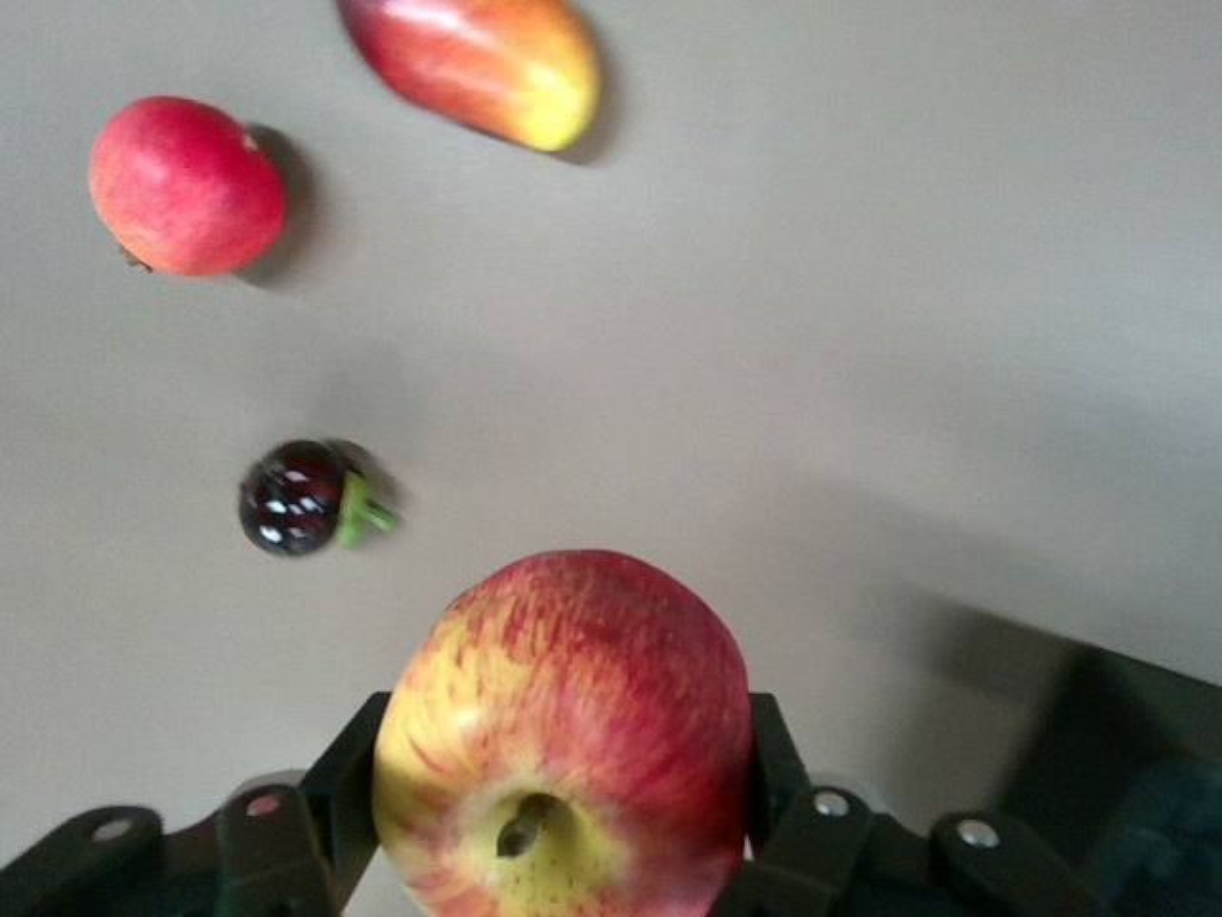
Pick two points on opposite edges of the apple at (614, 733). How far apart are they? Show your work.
Actual size ≈ 6.8 cm
Edges: (379, 733), (751, 733)
Size in pixels = 751 - 379 = 372 px
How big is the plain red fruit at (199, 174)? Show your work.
Actual size ≈ 7.5 cm
Edges: (114, 233), (252, 139)
Size in pixels = √((252 - 114)² + (233 - 139)²) = 167 px
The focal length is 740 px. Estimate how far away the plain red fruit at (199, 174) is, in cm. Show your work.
Distance = focal length · actual size / size in pixels = 740 · 7.5 / 167 = 33.2 cm
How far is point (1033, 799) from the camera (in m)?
0.340
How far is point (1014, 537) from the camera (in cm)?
34.1
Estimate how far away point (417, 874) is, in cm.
12.9
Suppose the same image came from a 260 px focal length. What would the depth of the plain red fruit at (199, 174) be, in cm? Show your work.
Distance = focal length · actual size / size in pixels = 260 · 7.5 / 167 = 11.7 cm
